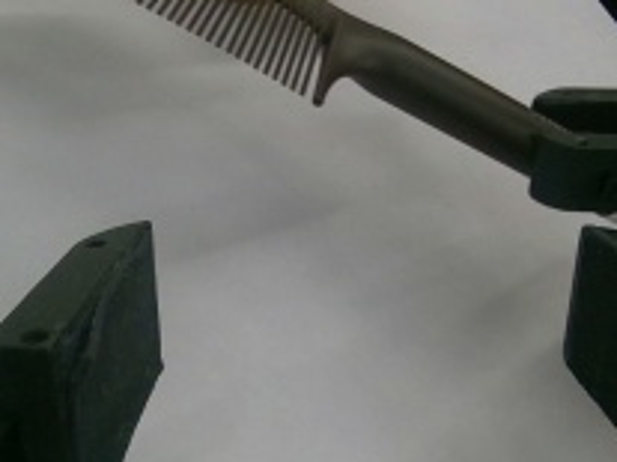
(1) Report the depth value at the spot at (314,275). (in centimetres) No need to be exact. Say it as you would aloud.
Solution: twenty-two centimetres
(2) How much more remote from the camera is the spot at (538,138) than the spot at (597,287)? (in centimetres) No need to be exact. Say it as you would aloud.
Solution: nine centimetres
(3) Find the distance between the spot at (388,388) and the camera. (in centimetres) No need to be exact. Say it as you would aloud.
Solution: twenty-two centimetres
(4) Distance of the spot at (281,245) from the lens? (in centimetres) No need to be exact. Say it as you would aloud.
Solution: twenty-two centimetres
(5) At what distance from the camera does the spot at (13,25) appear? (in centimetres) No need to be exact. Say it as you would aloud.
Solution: twenty-one centimetres
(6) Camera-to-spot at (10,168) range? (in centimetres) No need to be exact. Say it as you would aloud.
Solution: eighteen centimetres
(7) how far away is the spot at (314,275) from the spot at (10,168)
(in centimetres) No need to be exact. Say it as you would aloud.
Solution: ten centimetres
